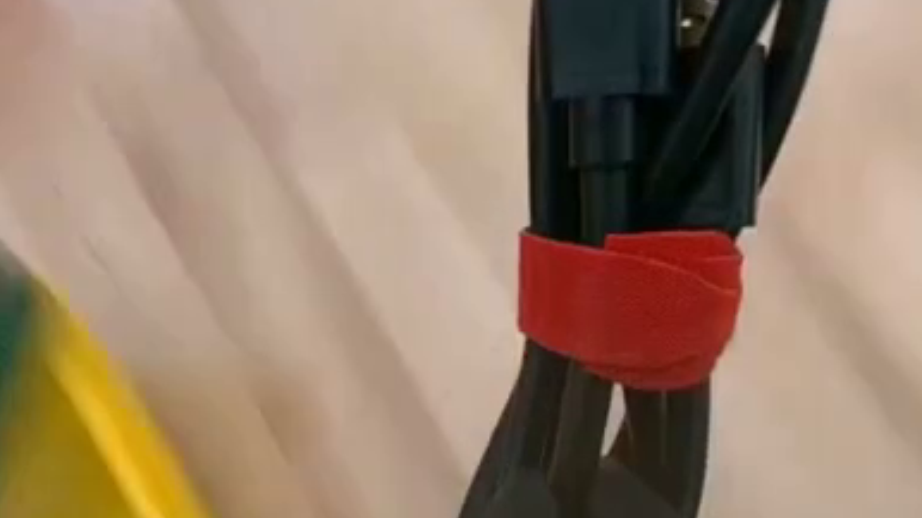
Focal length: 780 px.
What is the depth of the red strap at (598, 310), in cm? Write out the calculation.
Physical size ≈ 2.9 cm
Edge pixels: (519, 310), (739, 310)
Size in pixels = 739 - 519 = 220 px
Depth = focal length × physical size / size in pixels = 780 × 2.9 / 220 = 10.3 cm
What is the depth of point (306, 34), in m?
0.299
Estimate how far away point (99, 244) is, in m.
0.288
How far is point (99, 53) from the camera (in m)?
0.307
